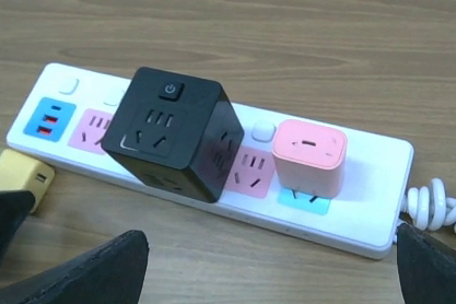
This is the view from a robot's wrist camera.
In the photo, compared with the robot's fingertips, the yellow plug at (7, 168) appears higher.
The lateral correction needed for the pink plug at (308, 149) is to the right.
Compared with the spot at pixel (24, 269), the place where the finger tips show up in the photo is higher.
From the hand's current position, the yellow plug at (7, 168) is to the left.
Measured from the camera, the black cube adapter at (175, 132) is 24 centimeters away.
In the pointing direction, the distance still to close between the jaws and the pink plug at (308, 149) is 9 centimeters.
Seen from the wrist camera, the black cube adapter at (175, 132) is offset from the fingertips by 6 centimeters to the left.
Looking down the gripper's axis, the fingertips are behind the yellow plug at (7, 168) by 14 centimeters.
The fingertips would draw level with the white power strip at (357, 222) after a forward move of 7 centimeters.
